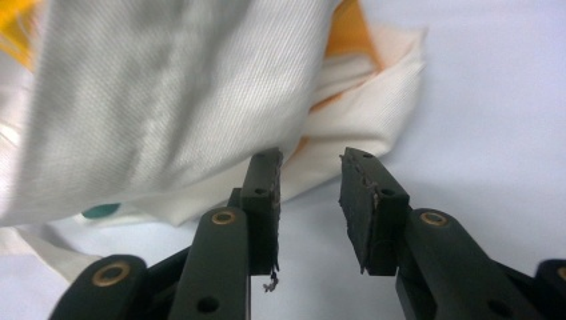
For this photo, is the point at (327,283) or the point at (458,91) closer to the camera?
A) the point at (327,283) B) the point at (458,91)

A)

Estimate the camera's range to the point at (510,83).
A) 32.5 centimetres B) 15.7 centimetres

B)

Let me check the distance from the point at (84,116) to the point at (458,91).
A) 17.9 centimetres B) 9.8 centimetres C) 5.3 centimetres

A)

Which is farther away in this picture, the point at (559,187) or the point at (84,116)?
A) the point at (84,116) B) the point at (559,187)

B)

